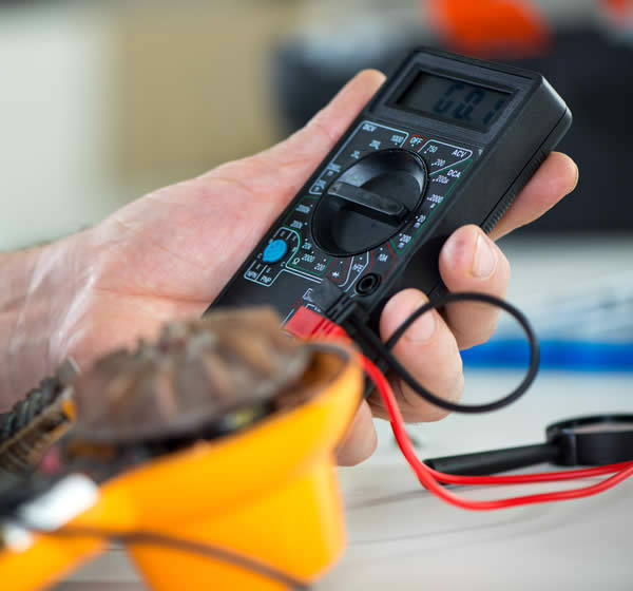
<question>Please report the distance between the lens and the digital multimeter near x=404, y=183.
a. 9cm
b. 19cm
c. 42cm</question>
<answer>c.</answer>
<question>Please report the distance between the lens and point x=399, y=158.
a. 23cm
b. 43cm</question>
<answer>b.</answer>
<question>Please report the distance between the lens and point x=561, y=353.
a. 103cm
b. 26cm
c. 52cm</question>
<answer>c.</answer>
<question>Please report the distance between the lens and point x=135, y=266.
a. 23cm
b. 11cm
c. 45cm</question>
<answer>c.</answer>
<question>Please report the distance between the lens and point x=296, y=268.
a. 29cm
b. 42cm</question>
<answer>b.</answer>
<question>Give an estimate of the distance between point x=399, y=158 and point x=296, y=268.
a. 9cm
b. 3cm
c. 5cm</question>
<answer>c.</answer>
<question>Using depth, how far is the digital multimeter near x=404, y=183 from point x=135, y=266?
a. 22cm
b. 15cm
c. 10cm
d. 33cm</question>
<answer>c.</answer>
